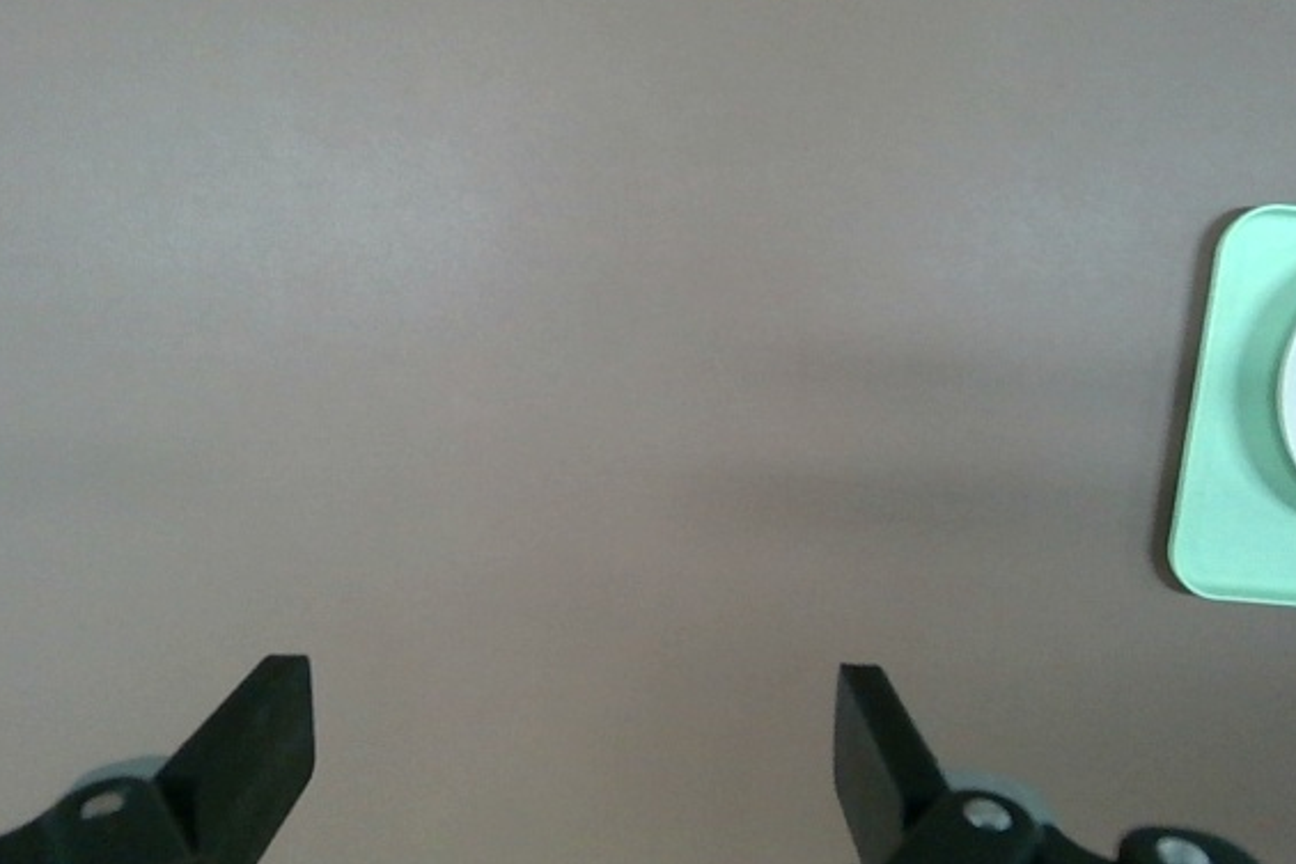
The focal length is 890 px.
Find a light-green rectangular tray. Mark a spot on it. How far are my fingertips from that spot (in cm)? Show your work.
Where the fingertips would meet: pixel (575, 714), depth ≈ 16.4 cm
Light-green rectangular tray: pixel (1253, 539), depth ≈ 60.0 cm
Forward = object depth - fingertip depth = 60.0 - 16.4 = 43.6 cm
Right of the fingertips ≈ 43.4 cm
Down from the fingertips ≈ 4.7 cm
Total distance = √(forward² + right² + down²) = √(43.6² + 43.4² + 4.7²) = 61.7 cm
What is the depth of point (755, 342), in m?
0.589
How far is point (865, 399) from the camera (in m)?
0.593
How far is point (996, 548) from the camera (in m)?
0.604
